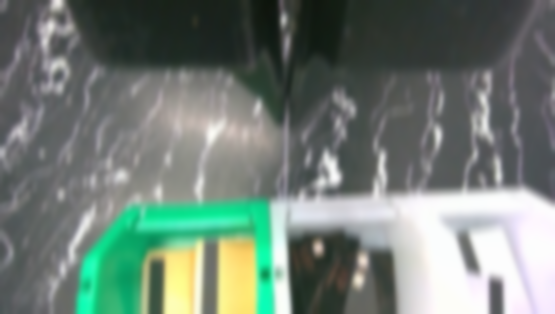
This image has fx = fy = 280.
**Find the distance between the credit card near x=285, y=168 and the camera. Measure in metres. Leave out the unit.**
0.265

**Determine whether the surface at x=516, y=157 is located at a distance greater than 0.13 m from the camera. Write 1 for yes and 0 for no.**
1

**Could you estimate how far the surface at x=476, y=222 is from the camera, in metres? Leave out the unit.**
0.271

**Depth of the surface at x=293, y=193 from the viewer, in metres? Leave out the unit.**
0.281

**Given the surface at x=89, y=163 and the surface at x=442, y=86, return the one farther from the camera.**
surface at x=442, y=86

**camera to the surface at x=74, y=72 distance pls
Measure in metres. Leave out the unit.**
0.305

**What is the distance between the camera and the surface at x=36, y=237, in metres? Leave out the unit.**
0.253

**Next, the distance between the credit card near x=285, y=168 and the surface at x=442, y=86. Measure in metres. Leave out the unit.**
0.217

